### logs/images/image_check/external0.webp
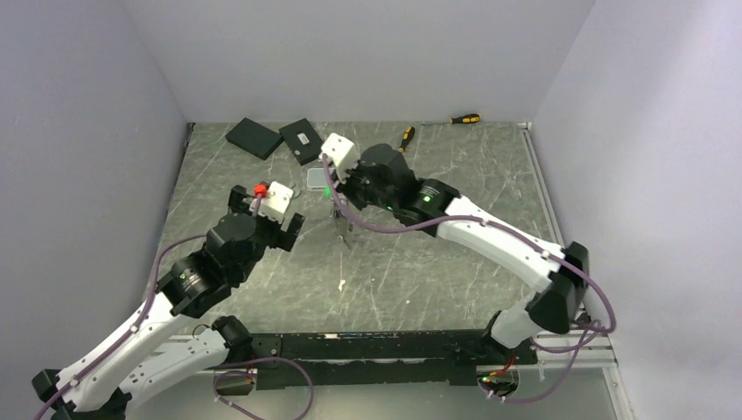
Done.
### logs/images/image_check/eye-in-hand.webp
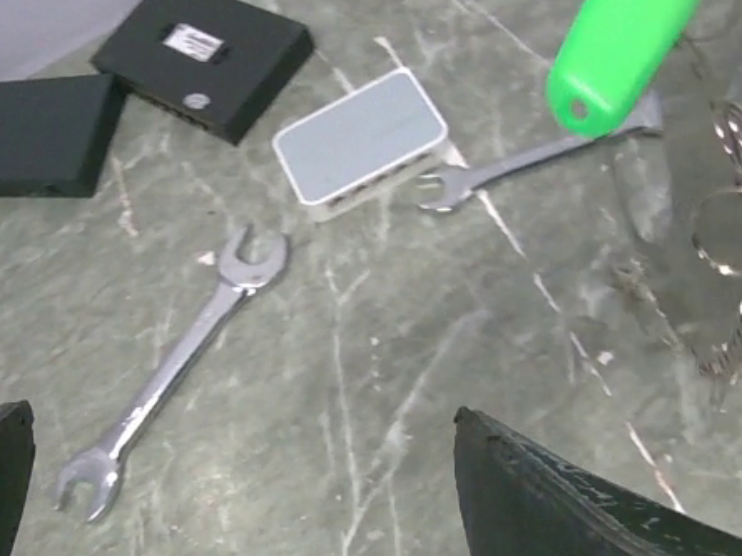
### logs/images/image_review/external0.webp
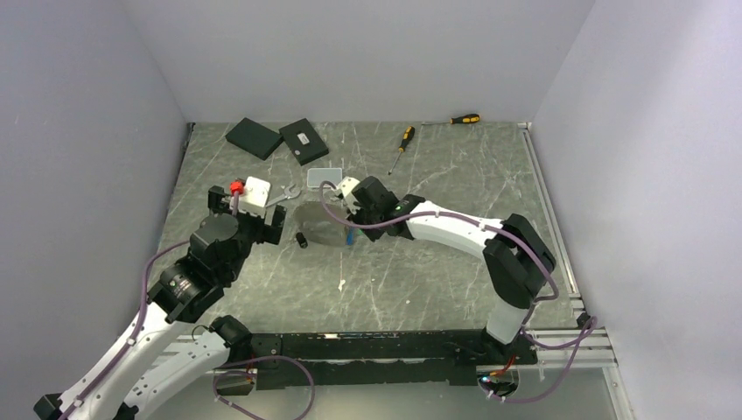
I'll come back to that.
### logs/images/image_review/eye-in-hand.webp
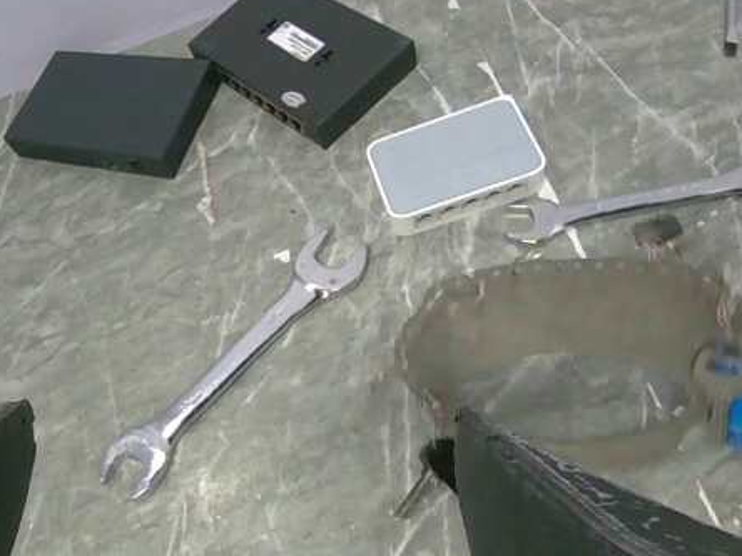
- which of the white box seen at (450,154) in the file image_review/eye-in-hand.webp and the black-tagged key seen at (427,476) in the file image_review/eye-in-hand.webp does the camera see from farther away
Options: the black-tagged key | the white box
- the white box
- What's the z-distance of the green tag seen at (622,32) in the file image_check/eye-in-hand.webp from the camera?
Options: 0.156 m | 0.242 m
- 0.156 m
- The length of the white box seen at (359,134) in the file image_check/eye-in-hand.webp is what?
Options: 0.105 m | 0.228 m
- 0.105 m
